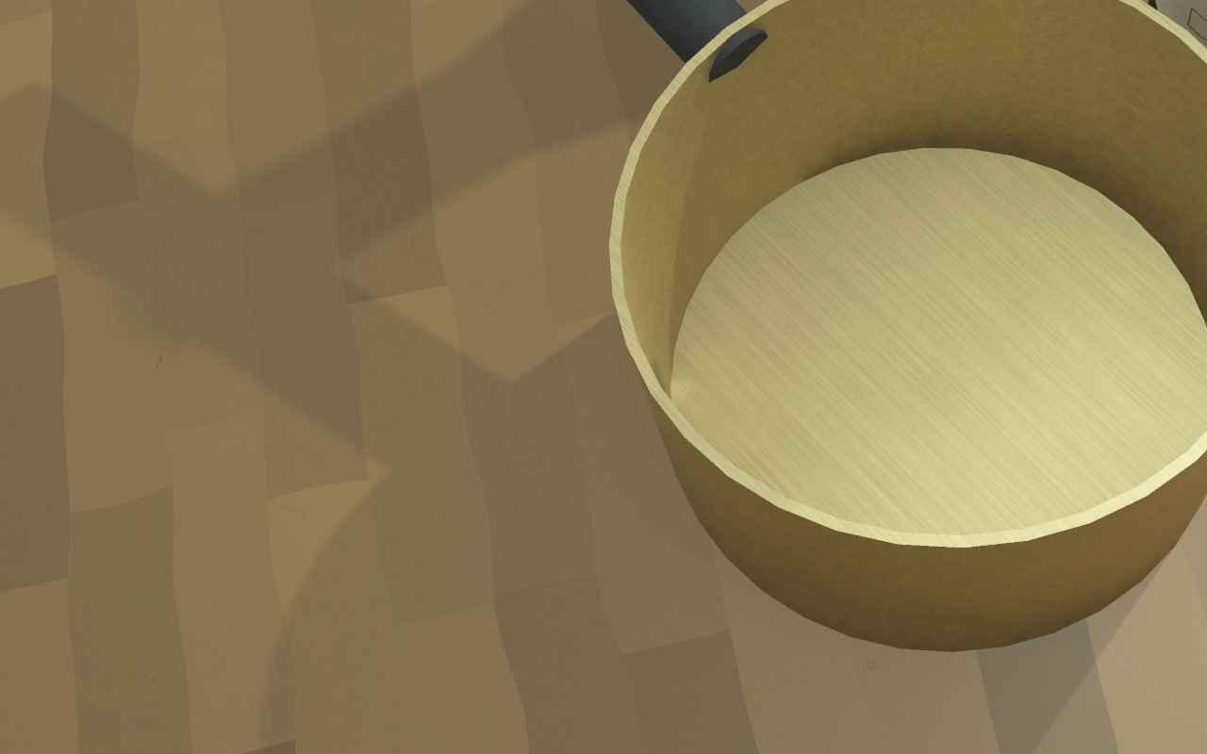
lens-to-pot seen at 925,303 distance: 55.6 cm.
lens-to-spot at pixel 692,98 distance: 50.3 cm.
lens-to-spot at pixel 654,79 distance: 60.9 cm.
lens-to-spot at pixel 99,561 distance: 56.6 cm.
